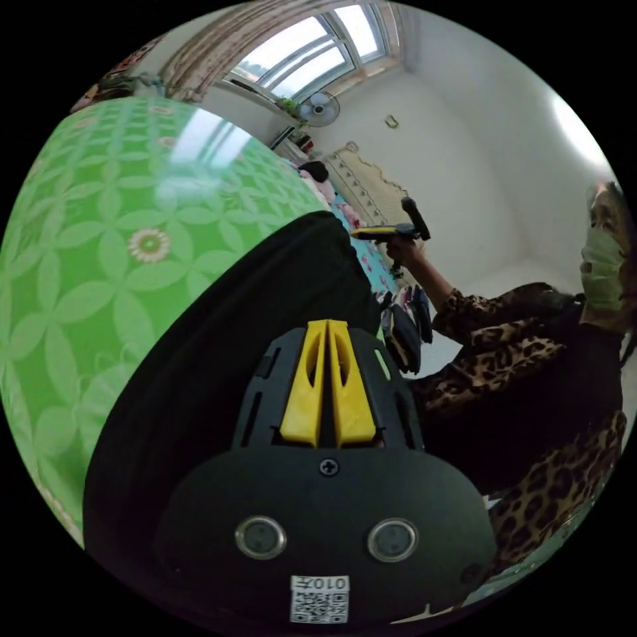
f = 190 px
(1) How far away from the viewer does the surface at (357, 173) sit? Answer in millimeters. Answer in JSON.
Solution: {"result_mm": 2562}
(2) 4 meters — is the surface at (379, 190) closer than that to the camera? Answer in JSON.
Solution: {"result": true}
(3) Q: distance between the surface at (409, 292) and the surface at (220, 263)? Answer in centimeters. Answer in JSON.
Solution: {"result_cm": 161.5}
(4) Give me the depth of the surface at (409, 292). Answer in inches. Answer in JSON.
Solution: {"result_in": 61.0}
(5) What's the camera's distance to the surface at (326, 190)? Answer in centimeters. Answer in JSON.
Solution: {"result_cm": 211.8}
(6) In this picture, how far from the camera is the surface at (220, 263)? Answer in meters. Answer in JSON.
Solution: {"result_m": 0.269}
